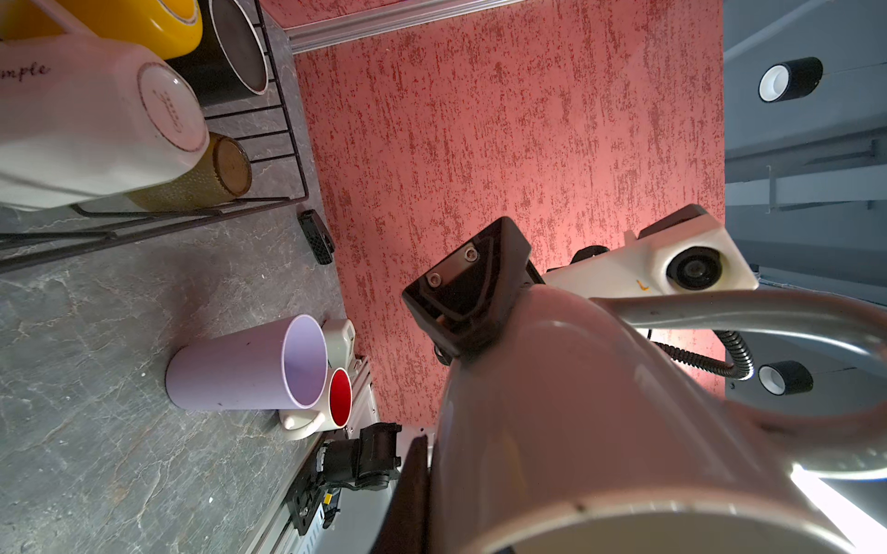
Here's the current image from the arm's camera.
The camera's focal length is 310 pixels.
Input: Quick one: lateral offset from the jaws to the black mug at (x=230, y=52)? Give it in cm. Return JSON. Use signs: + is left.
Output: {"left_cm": 17.9}
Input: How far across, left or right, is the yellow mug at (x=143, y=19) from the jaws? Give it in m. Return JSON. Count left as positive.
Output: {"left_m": 0.189}
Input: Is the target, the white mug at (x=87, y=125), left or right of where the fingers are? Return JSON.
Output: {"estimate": "left"}
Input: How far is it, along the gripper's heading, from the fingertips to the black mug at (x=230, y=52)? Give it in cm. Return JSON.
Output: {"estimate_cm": 26.6}
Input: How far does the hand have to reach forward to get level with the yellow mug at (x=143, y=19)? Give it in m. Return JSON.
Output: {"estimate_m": 0.191}
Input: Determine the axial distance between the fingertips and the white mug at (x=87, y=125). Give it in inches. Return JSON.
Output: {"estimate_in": 4.5}
